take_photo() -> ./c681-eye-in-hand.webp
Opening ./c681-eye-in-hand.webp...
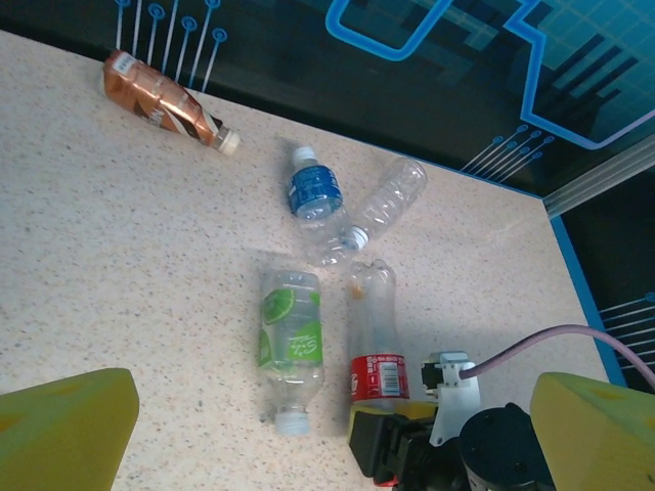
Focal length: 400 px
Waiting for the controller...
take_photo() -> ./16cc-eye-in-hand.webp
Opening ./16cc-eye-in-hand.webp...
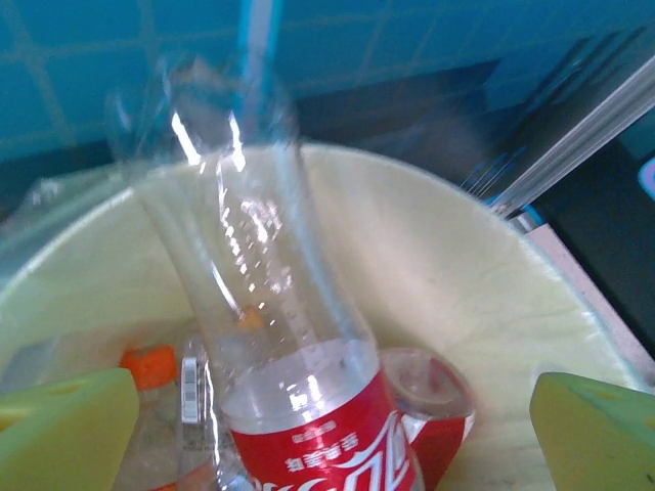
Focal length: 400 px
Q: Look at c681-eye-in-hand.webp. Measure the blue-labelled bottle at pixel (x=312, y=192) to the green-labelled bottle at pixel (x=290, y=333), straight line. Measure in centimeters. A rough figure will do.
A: 18
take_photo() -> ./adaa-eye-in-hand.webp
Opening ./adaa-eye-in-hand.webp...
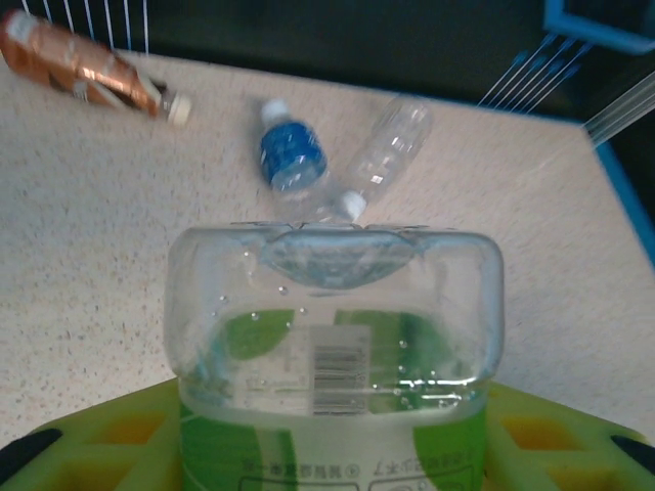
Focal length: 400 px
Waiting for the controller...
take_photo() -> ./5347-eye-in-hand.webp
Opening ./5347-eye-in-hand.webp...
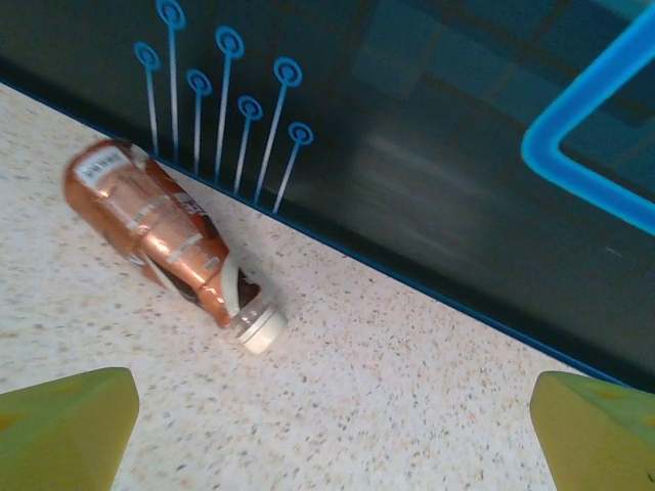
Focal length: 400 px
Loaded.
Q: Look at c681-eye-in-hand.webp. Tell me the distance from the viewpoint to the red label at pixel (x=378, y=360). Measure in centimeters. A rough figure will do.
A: 42
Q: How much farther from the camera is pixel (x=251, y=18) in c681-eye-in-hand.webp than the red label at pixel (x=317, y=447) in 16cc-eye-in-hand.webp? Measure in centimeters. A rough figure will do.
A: 36
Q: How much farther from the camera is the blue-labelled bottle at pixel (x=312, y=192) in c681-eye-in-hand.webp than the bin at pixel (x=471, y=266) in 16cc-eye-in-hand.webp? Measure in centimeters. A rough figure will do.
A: 27
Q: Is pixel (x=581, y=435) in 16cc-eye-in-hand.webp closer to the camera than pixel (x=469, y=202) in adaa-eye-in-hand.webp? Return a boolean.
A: True
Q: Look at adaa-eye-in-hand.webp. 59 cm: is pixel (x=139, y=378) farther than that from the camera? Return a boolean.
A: False
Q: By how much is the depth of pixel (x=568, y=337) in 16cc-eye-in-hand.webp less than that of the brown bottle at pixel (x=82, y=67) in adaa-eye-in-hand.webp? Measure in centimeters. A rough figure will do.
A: 17
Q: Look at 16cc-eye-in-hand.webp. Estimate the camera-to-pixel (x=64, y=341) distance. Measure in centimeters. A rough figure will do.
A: 17
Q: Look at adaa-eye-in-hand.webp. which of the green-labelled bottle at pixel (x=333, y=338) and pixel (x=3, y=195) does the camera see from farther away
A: pixel (x=3, y=195)
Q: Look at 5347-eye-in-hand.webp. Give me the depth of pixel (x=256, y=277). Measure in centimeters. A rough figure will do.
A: 30
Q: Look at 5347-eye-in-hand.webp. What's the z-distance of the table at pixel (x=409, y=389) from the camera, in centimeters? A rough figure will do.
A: 29
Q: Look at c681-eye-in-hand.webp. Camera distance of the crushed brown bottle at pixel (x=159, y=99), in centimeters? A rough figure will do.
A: 45
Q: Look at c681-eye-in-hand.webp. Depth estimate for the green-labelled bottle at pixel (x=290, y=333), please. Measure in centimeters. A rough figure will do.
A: 39
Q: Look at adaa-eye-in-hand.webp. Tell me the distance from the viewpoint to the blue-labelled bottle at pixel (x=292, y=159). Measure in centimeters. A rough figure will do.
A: 39
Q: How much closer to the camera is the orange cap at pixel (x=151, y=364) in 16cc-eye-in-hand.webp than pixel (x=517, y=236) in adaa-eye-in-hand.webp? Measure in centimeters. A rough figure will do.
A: 31
